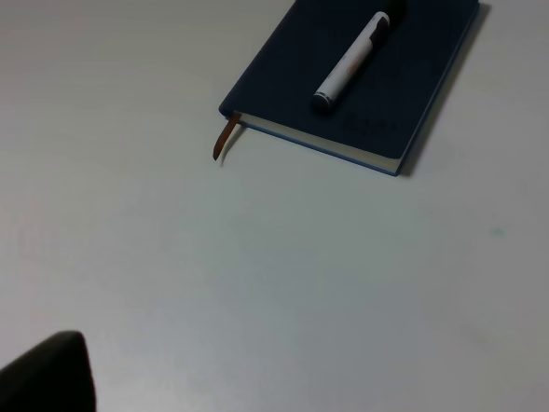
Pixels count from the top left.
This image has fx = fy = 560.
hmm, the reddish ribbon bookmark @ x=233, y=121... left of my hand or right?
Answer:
My answer: left.
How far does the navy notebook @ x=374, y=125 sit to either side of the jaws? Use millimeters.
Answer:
Probably 51 mm to the right.
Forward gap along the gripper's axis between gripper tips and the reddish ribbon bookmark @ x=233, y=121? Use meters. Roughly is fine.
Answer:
The reddish ribbon bookmark @ x=233, y=121: 0.34 m.
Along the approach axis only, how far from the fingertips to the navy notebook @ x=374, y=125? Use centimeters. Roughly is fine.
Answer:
31 cm forward.
